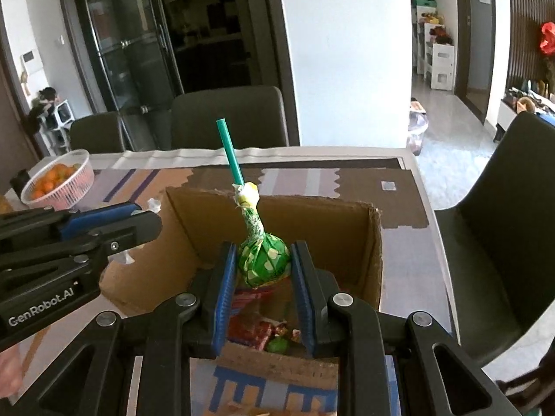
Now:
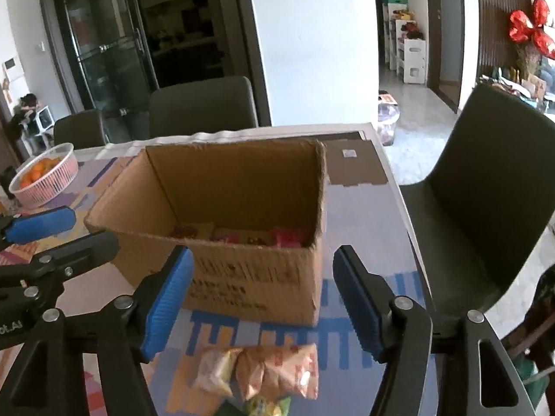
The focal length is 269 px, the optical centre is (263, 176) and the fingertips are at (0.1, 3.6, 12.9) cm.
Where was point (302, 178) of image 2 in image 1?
[351, 239]
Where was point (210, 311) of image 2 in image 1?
[235, 369]
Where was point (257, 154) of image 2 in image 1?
[299, 210]
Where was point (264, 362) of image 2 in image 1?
out of view
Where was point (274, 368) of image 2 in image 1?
out of view
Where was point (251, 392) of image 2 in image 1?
out of view
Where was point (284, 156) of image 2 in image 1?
[331, 217]
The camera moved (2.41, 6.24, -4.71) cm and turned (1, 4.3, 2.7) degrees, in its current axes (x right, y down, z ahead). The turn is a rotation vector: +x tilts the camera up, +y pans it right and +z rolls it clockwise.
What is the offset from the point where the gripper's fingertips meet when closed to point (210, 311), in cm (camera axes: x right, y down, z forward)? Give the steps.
In image 1: (235, 369)
Lens distortion: too large to triangulate
Estimated depth ≈ 28.0 cm
Right of the camera ≈ -6.1 cm
Down from the camera ≈ 15.7 cm
Offset = (right, down, depth) - fingertips = (-6.1, 15.7, 28.0) - (0.1, 3.6, 12.9) = (-6.2, 12.1, 15.1) cm
Is that point where the fingertips would close? no
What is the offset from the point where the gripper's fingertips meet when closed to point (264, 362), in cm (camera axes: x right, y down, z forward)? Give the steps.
In image 1: out of view, so can't triangulate
Estimated depth ≈ 20.1 cm
Right of the camera ≈ 0.2 cm
Down from the camera ≈ 16.8 cm
Offset = (right, down, depth) - fingertips = (0.2, 16.8, 20.1) - (0.1, 3.6, 12.9) = (0.1, 13.2, 7.2) cm
Is that point where the fingertips would close? no
